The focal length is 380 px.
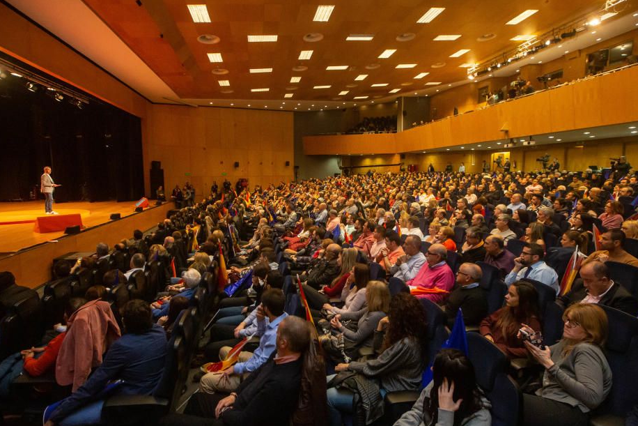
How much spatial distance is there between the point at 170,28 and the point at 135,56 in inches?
99.1

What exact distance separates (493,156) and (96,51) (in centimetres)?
1830

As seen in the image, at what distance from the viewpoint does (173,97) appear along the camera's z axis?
18.3 m

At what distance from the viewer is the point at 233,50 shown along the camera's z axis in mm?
11178

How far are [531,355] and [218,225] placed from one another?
638 cm

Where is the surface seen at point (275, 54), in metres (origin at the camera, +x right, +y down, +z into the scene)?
(-1.35, -4.90, 11.79)

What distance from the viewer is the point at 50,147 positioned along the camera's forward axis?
52.1 feet

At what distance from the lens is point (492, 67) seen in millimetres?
14747

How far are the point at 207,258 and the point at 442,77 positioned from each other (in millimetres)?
16766

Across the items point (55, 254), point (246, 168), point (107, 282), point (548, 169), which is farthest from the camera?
point (246, 168)

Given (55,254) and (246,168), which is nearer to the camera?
(55,254)

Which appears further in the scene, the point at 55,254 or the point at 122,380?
the point at 55,254

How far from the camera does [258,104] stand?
22583 mm

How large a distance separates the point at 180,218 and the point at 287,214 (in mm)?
2821

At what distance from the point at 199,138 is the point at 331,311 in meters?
20.7

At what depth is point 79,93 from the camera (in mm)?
12352

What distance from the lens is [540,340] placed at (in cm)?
204

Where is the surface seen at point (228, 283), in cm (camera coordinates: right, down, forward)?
(-115, 89, 487)

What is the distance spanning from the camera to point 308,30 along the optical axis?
978cm

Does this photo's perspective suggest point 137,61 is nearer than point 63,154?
Yes

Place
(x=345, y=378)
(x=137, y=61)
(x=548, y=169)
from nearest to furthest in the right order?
(x=345, y=378) → (x=137, y=61) → (x=548, y=169)

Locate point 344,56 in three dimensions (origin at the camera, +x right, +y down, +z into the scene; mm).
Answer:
(845, -5196, 12586)

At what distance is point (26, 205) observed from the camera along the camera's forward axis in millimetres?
14605
